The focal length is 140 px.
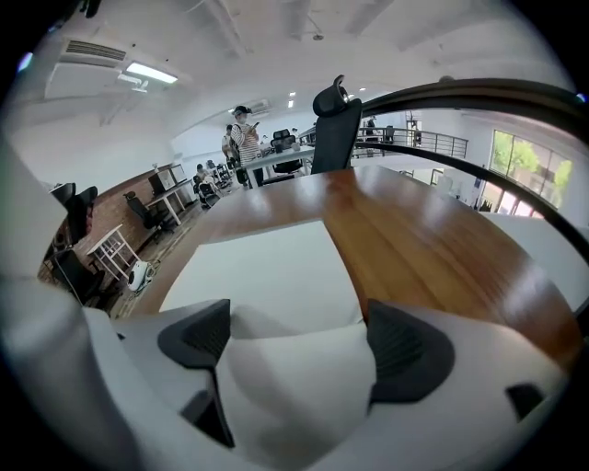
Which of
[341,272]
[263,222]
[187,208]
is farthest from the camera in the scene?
[187,208]

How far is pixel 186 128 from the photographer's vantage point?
2594mm

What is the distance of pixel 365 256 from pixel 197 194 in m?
3.88

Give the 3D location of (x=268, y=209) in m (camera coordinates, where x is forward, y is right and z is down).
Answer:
(0.294, -0.057, -0.051)

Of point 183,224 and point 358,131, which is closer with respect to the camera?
point 358,131

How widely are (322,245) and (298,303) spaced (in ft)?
0.28

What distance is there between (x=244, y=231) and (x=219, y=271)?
0.09m

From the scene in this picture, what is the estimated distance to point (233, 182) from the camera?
475.9cm

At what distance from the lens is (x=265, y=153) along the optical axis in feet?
5.13

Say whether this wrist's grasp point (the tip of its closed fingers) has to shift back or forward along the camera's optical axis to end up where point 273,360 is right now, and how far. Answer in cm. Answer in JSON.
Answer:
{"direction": "back", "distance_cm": 4.1}

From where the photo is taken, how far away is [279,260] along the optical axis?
4.81 inches

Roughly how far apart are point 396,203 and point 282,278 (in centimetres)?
23.5

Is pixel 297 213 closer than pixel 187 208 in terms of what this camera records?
Yes

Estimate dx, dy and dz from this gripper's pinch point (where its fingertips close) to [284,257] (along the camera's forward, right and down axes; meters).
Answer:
(0.018, -0.002, -0.031)

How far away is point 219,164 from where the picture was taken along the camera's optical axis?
5.41m

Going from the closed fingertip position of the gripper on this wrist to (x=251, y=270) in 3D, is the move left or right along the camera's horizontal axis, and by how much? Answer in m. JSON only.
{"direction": "left", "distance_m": 0.034}

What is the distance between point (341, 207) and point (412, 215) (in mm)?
118

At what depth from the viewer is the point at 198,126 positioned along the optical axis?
365.0cm

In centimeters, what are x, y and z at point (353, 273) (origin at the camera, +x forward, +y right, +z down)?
(12.7, 5.8, 4.0)

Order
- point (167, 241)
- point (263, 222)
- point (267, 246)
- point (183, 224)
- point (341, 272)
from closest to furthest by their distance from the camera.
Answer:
point (341, 272) → point (267, 246) → point (263, 222) → point (167, 241) → point (183, 224)

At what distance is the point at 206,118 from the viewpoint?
8.348 ft

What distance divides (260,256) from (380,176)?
393 mm

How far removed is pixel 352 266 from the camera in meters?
0.13

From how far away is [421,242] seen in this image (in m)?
0.13

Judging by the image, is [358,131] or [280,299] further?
[358,131]

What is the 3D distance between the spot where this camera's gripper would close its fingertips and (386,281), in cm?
9.2

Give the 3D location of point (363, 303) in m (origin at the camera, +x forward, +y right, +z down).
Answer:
(0.101, 0.057, 0.058)
